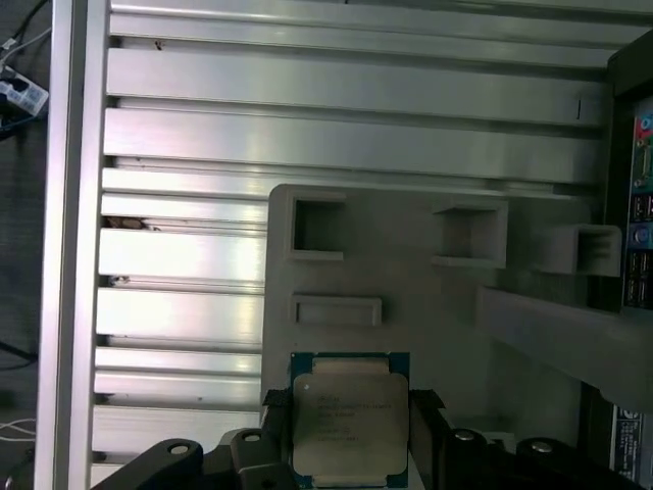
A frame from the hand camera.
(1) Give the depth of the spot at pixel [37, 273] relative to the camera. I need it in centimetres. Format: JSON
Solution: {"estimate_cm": 105.2}
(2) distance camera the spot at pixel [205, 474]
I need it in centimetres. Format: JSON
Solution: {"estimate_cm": 9.7}
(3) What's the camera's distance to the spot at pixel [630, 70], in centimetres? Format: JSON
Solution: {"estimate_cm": 24.5}
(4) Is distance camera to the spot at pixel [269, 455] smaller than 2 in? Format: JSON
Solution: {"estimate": false}
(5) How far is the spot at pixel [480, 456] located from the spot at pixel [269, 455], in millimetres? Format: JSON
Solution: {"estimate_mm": 53}
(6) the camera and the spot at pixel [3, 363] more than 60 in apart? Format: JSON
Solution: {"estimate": false}
